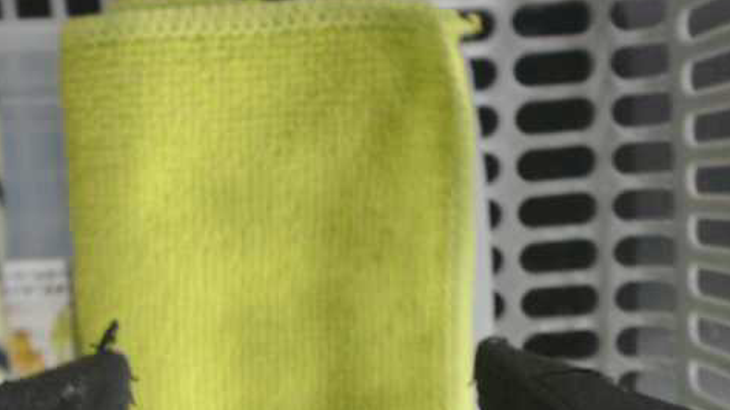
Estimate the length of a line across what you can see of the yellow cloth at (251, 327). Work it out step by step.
Physical size ≈ 8.4 cm
Edge pixels: (76, 330), (472, 324)
Size in the image = √((472 - 76)² + (330 - 324)²) = 396 px
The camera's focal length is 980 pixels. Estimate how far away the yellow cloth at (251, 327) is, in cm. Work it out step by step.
Depth = focal length · physical size / size in the image = 980 · 8.4 / 396 = 20.8 cm
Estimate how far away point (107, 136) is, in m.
0.20
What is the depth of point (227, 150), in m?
0.20
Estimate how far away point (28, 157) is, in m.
0.22
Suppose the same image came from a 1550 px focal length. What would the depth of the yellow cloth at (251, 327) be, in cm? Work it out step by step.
Depth = focal length · physical size / size in the image = 1550 · 8.4 / 396 = 32.9 cm
